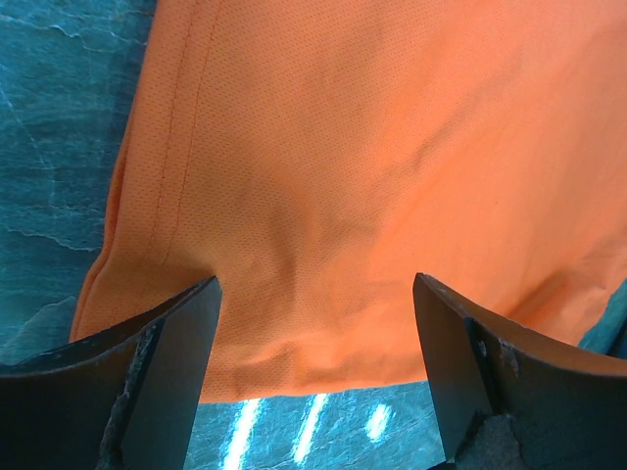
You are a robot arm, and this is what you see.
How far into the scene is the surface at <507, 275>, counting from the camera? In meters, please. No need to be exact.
Maybe 0.29 m.
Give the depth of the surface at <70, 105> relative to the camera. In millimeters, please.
The surface at <70, 105> sits about 106 mm away.
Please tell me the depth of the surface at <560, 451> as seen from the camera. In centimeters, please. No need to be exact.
6 cm from the camera.
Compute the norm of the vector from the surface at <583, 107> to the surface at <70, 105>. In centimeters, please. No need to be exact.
I get 30 cm.
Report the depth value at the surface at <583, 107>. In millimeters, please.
Roughly 265 mm.
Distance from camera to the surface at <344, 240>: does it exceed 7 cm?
yes
